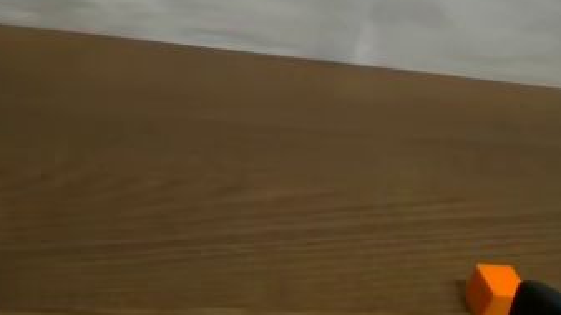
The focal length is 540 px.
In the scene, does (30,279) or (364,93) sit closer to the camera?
(30,279)

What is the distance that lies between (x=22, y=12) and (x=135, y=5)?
0.124m

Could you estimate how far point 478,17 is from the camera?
0.667 m

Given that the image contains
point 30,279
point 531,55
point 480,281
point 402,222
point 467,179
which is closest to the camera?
point 30,279

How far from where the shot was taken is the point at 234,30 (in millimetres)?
626

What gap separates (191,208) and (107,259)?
0.251 feet

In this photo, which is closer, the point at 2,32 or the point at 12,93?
the point at 12,93

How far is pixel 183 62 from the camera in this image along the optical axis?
0.579 meters

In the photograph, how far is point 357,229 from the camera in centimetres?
41.0

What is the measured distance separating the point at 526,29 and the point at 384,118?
26.5cm

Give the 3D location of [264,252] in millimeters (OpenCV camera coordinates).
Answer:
(-11, 64, 368)

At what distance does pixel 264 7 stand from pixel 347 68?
5.01 inches

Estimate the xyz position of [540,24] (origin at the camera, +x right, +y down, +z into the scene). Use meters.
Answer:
(0.327, -0.169, 0.687)

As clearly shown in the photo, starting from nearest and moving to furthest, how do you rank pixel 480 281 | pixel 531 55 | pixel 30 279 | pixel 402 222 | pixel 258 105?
pixel 30 279 → pixel 480 281 → pixel 402 222 → pixel 258 105 → pixel 531 55

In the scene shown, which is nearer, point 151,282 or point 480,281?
point 151,282

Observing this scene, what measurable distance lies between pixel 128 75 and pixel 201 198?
19.6 centimetres

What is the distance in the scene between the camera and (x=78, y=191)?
37.4 cm

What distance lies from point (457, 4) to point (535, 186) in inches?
9.92

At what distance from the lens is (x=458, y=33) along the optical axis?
676 millimetres

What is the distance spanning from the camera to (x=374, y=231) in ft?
1.353

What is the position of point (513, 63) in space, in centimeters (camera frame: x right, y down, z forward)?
(30.5, -12.4, 71.7)

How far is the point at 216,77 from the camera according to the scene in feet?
1.853

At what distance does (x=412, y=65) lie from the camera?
0.693m
